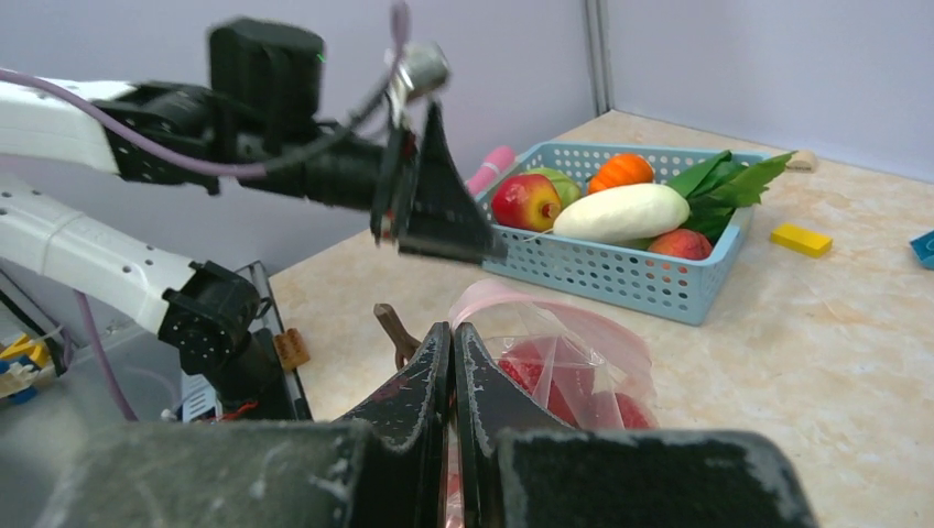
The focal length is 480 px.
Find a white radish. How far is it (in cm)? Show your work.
Location: (623, 213)
Edges: (553, 226), (686, 202)
Size in pixels = √((686 − 553)² + (226 − 202)²) = 135 px
Real size ≈ 12.7 cm
Distance from the camera = focal length × real size / size in pixels = 480 × 12.7 / 135 = 45.2 cm
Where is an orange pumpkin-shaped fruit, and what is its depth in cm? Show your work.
Location: (627, 169)
Edges: (595, 175), (649, 165)
Size in pixels = √((649 − 595)² + (175 − 165)²) = 55 px
Real size ≈ 6.3 cm
Distance from the camera = focal length × real size / size in pixels = 480 × 6.3 / 55 = 55.0 cm
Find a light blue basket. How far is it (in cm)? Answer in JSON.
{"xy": [666, 286], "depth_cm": 43.9}
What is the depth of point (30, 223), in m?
0.406
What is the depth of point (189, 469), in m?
0.031
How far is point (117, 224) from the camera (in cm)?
67.5
